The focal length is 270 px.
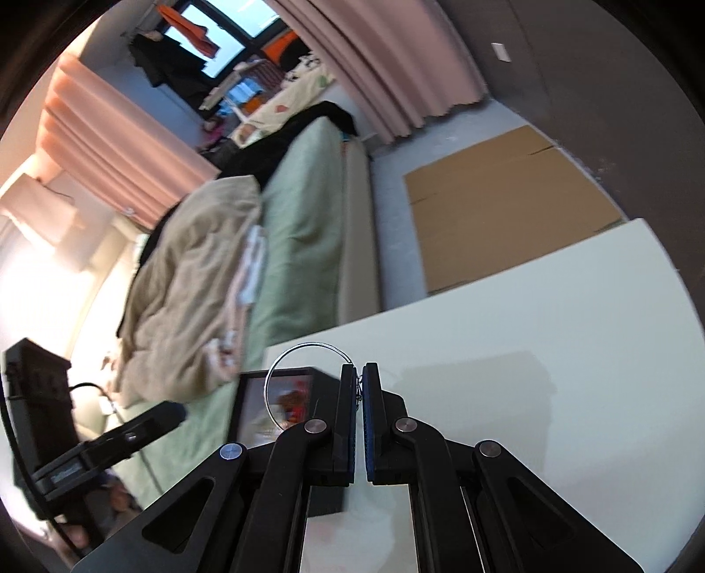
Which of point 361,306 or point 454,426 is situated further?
point 361,306

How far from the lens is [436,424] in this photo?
0.173m

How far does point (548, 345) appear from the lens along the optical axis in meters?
0.149

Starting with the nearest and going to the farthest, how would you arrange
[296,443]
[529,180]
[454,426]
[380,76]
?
[296,443] → [454,426] → [529,180] → [380,76]

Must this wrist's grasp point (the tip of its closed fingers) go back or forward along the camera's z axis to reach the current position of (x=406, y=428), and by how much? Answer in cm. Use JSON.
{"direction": "back", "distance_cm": 5.5}

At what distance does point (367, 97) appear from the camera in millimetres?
1070

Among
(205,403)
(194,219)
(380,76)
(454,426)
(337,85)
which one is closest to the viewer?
(454,426)

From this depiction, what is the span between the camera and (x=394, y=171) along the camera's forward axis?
3.944ft

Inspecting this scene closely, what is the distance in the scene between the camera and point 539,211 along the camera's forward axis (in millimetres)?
646

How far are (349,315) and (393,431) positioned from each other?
48.8 centimetres

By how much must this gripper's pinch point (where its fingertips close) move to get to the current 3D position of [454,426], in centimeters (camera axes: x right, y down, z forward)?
(6.6, 4.8, 3.6)

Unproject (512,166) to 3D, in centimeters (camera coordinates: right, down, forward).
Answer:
(57.2, -50.1, 78.3)

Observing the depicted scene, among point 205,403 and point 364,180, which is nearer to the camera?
point 205,403

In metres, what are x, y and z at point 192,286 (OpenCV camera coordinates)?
(-0.325, -0.033, 0.468)

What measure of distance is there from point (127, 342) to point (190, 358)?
64.8 centimetres

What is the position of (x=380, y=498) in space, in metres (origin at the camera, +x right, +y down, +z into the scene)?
(0.018, 0.145, 0.164)

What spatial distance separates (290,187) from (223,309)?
0.376m

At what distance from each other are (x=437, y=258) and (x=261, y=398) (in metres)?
0.701

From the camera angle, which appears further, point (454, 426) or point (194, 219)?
point (194, 219)

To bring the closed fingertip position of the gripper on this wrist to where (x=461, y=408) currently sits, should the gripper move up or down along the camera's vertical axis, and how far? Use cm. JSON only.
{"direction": "down", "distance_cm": 3.6}

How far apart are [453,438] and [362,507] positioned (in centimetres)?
9.0

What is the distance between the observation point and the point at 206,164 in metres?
1.414

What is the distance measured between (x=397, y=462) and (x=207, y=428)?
0.391 meters

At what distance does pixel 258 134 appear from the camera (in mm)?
1110

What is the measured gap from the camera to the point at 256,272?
0.460 m

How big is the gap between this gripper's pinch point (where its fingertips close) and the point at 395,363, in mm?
96

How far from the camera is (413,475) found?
6.4 centimetres
